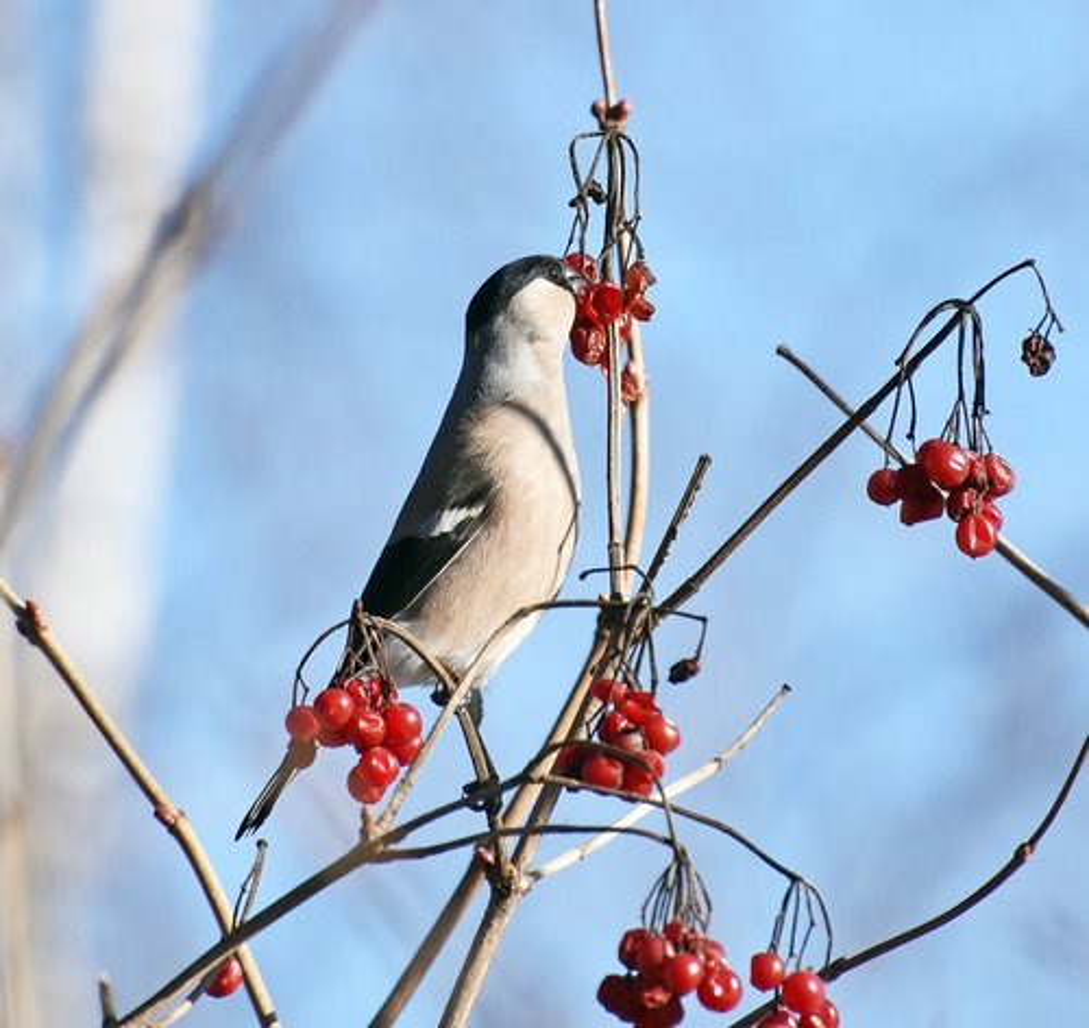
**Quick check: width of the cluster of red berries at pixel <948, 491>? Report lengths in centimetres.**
3.0

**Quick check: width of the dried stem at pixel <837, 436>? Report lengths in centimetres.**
0.3

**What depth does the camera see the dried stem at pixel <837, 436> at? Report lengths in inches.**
22.0

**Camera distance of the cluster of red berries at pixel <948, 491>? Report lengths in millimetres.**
599

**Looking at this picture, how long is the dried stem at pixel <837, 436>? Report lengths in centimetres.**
11.3

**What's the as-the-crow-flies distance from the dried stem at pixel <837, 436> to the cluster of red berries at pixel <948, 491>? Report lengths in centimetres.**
5.3

